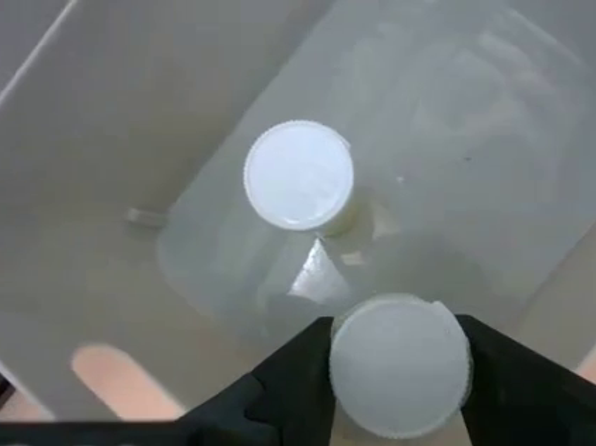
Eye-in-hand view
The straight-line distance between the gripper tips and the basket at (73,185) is 96 mm.
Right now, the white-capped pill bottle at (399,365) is 24 mm from the gripper tips.
